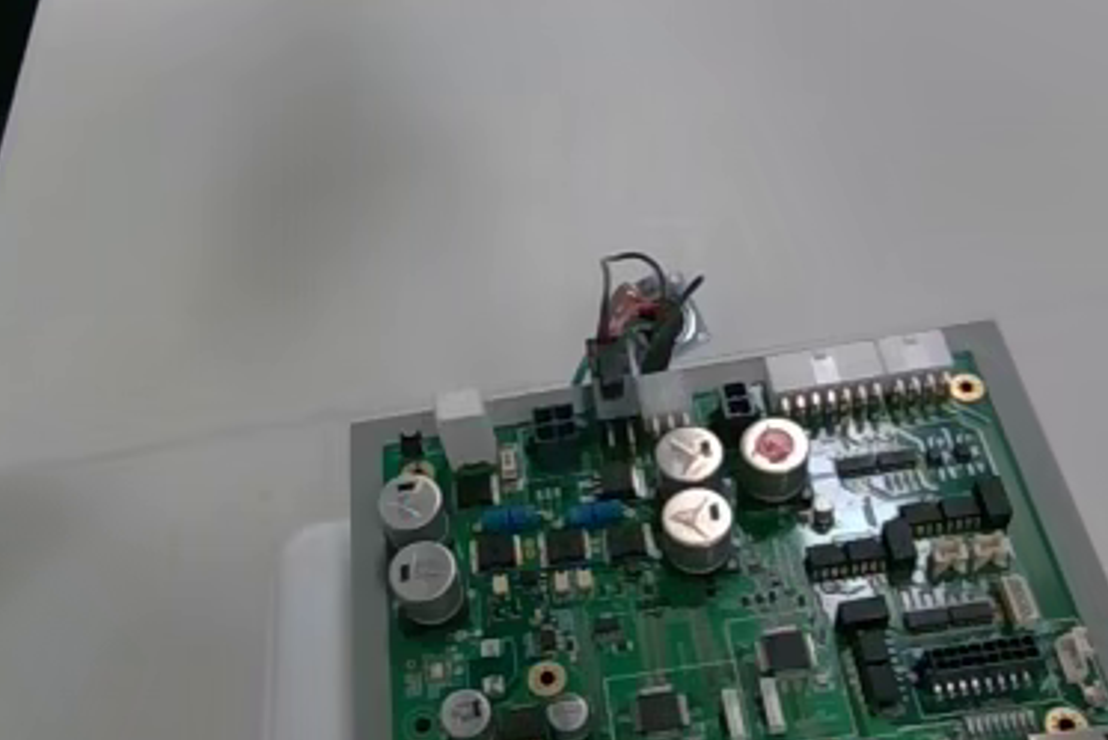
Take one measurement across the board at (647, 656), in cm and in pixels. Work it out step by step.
Real size ≈ 17.2 cm
Edges: (389, 694), (1071, 595)
Size in the image = √((1071 - 389)² + (694 - 595)²) = 689 px
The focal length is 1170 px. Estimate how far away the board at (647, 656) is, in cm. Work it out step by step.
Depth = focal length × real size / size in the image = 1170 × 17.2 / 689 = 29.2 cm
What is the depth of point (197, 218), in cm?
64.4
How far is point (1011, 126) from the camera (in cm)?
57.5
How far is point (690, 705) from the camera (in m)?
0.288
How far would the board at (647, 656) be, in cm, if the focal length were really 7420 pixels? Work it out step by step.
Depth = focal length × real size / size in the image = 7420 × 17.2 / 689 = 185.2 cm
